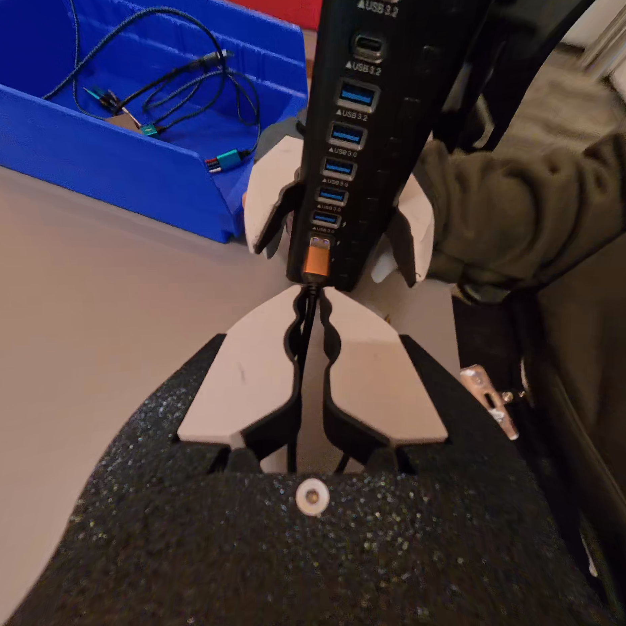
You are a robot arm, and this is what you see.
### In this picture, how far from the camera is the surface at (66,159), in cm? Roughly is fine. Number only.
22

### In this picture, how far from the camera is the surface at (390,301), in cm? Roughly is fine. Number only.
27

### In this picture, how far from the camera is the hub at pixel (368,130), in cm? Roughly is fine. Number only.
10

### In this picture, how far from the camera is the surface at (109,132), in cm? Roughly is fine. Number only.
17

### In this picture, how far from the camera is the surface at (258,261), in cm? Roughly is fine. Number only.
27

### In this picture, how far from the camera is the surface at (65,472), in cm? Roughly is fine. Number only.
18

